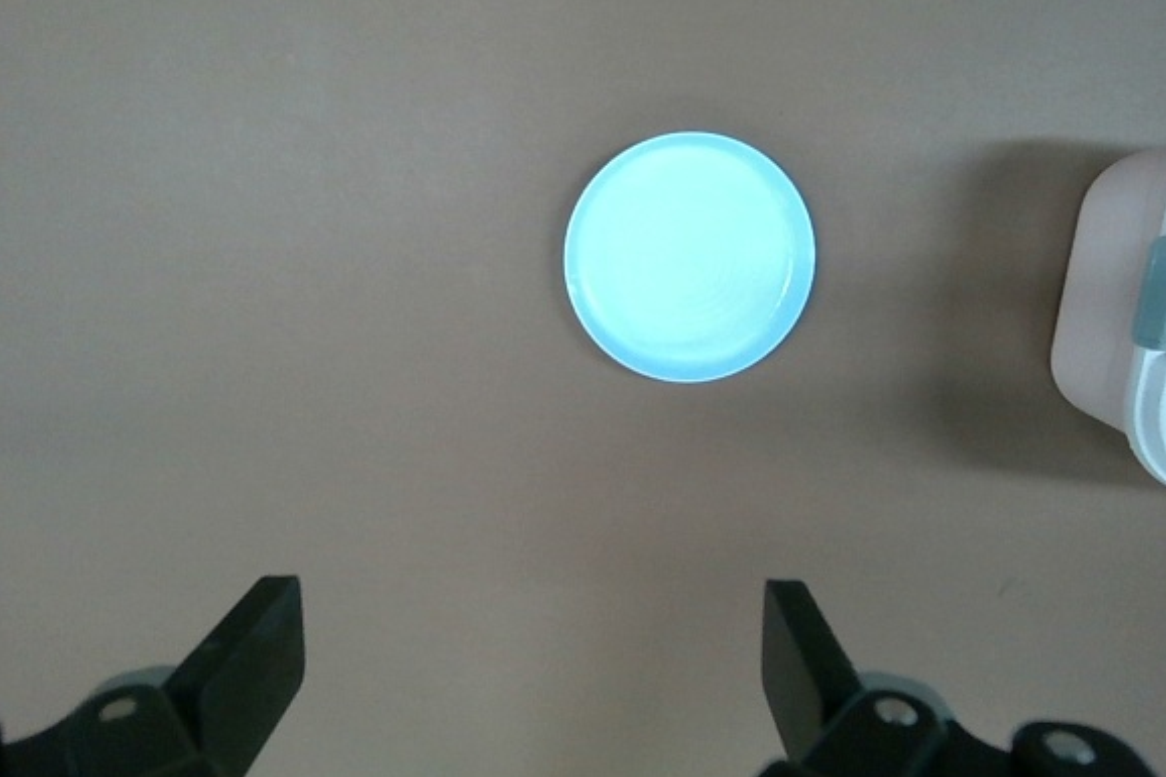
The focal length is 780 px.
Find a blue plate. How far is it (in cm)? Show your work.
Location: (688, 237)
Edge pixels: (689, 132), (689, 382)
Span in the image = 382 - 132 = 250 px
Real span ~ 18.6 cm
Depth = focal length * real span / span in the image = 780 * 18.6 / 250 = 58.0 cm
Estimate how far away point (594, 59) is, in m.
0.579
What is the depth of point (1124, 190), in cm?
51.8
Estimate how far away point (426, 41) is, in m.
0.581
